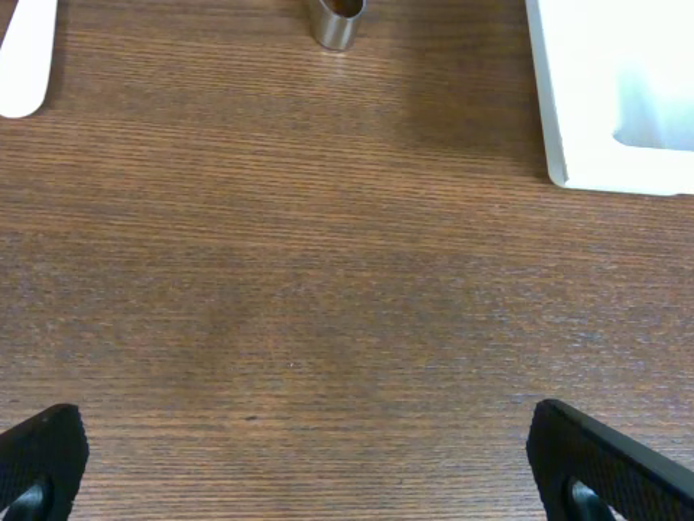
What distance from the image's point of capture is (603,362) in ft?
0.62

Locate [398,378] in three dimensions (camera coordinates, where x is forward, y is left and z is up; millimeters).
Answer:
(176, -19, -44)

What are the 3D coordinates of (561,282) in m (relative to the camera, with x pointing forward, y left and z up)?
(0.197, -0.087, -0.009)

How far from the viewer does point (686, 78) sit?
9.27 inches

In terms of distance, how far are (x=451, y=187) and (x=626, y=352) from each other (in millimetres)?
95

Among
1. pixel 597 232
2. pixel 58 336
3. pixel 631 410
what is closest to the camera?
pixel 58 336

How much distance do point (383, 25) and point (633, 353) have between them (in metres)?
0.18

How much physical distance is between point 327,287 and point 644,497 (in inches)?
4.95

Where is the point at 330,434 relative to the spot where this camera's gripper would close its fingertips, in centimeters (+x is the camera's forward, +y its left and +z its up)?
(7.1, -0.2, -2.8)

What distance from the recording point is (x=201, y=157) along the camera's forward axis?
18.9 cm

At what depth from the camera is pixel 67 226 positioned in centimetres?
17.2

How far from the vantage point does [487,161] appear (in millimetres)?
209

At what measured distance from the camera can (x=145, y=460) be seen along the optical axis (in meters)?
0.15

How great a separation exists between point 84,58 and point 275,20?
0.282ft

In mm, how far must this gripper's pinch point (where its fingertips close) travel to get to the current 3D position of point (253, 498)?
80

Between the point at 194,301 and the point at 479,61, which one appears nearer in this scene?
the point at 194,301

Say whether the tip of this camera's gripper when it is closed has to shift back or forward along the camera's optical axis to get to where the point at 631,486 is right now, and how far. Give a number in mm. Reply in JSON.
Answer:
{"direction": "back", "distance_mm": 25}

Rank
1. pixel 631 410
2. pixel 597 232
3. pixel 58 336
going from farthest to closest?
pixel 597 232, pixel 631 410, pixel 58 336

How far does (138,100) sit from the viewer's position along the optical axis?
0.19 m

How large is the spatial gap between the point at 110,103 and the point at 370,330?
0.14 metres

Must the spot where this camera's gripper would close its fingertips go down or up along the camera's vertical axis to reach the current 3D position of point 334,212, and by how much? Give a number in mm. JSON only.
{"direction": "up", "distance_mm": 54}

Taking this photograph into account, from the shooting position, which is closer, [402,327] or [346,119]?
[402,327]

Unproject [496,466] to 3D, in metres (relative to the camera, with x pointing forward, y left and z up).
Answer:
(0.172, -0.053, -0.074)

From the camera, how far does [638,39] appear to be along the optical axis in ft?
0.78

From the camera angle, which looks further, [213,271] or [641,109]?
[641,109]

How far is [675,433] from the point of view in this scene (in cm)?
18.6

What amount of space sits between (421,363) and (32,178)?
0.17 meters
